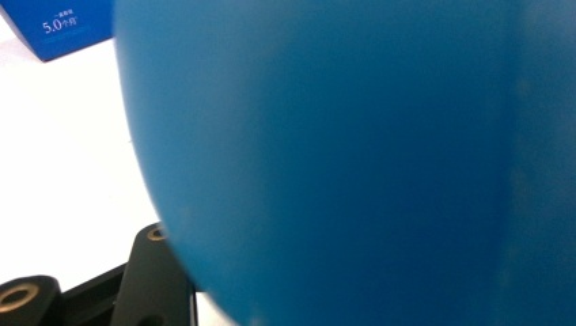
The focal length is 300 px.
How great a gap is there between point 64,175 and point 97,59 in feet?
0.562

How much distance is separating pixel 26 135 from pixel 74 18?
0.153 m

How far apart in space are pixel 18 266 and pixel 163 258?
0.161 meters

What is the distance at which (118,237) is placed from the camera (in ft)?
0.599

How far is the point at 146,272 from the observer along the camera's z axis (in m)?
0.070

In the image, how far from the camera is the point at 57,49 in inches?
12.67

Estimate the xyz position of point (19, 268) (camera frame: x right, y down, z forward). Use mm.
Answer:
(-156, 62, 171)

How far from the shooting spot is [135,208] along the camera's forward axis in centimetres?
19.6

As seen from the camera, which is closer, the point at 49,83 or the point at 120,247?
the point at 120,247

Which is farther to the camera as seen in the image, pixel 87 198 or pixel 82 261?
pixel 87 198

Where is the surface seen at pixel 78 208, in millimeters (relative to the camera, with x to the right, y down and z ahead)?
(-141, 31, 197)

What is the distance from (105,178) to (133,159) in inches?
0.92

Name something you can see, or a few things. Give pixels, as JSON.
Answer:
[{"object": "bottle", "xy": [353, 163]}]

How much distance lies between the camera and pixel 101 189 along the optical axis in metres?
0.207

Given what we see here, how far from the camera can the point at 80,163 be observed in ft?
0.732

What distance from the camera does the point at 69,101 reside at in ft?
0.902

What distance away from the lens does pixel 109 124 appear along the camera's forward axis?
25.3 centimetres

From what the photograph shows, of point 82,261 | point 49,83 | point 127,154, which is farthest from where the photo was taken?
point 49,83
